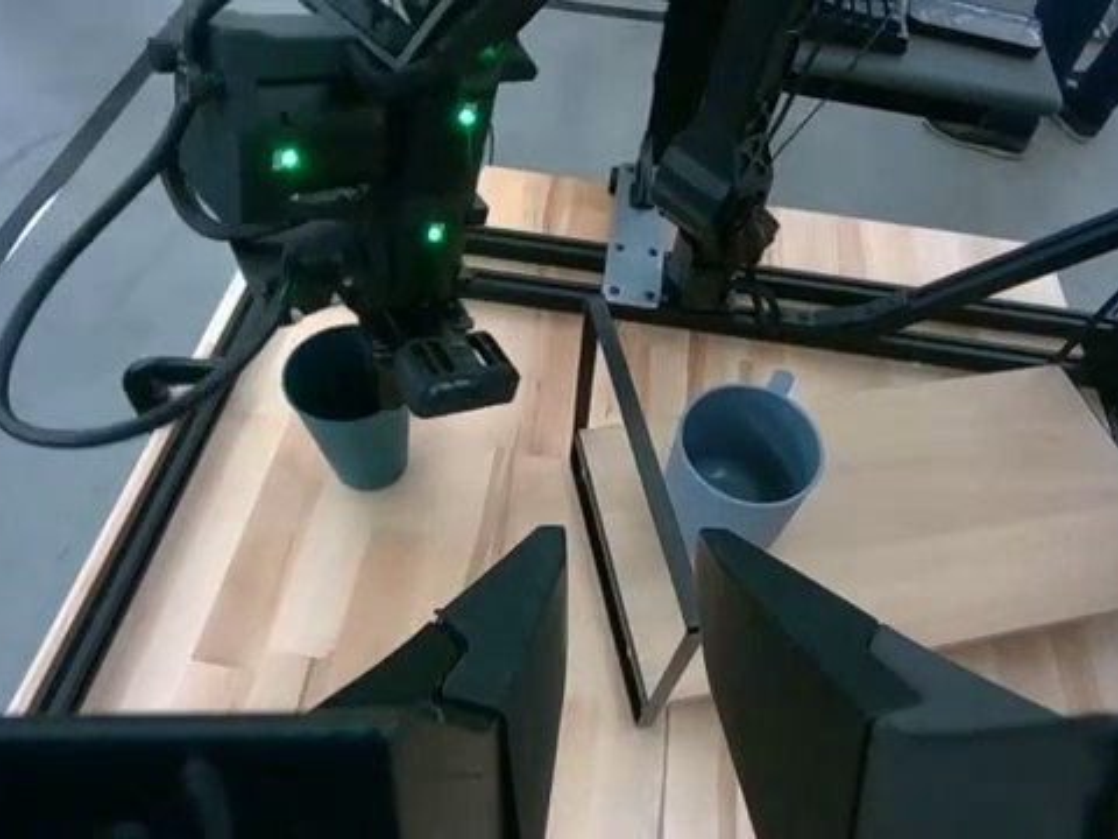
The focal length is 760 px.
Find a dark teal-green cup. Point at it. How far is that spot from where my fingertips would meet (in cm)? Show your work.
Where the fingertips would meet: at (635, 559), depth: about 11.0 cm
Dark teal-green cup: at (359, 429), depth: about 47.5 cm
Forward = object depth - fingertip depth = 47.5 - 11.0 = 36.5 cm
Right of the fingertips: about -13.9 cm
Down from the fingertips: about -1.7 cm
Straight-line distance = sqrt(forward^2 + right^2 + down^2) = sqrt(36.5^2 + (-13.9)^2 + (-1.7)^2) = 39.1 cm
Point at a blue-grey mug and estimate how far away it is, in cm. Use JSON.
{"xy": [741, 474], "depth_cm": 50.6}
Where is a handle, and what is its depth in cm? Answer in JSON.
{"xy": [783, 381], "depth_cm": 48.2}
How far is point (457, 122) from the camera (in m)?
0.318
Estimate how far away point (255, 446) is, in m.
0.569
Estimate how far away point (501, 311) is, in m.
0.662
